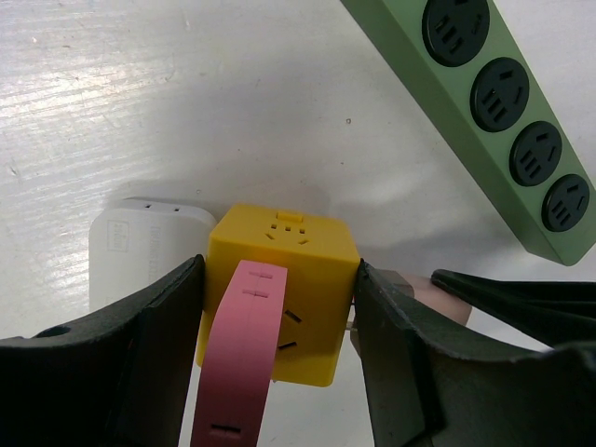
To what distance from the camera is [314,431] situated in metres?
0.26

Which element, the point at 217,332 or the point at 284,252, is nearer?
the point at 217,332

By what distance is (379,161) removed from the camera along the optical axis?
0.21m

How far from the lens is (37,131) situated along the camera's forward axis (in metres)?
0.16

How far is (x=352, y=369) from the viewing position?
24.9 cm

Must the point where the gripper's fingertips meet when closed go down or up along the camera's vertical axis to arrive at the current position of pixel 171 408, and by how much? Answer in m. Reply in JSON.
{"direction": "down", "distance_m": 0.036}

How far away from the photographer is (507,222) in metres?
0.25

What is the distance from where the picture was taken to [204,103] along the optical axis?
17.3cm

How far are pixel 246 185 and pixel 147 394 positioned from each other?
0.393 feet

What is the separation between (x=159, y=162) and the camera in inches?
6.88

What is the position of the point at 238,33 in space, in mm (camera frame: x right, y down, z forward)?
(-27, -90, 169)

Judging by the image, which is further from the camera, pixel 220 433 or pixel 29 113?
pixel 29 113

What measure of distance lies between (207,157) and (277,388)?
152 millimetres

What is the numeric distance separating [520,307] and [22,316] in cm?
22.3

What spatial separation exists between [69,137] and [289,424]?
216 mm

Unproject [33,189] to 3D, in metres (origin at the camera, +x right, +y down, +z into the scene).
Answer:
(-0.118, -0.016, 0.162)

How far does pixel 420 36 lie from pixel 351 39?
3.6 cm

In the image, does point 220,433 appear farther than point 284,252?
No

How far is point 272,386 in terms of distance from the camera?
0.23 metres

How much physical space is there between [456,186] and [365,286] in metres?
0.14

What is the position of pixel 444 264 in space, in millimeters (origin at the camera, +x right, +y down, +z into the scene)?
(101, 27, 247)

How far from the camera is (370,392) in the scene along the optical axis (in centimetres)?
11.7

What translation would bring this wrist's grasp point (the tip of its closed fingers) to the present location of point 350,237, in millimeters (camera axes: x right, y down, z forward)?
(30, -12, 12)

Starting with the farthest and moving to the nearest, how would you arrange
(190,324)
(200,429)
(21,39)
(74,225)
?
(74,225) → (21,39) → (190,324) → (200,429)

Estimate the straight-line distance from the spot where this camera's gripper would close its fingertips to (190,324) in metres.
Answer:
0.04

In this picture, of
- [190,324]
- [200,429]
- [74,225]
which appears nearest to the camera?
[200,429]

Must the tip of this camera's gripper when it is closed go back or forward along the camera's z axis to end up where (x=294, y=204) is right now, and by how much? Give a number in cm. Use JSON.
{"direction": "forward", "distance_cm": 5.3}
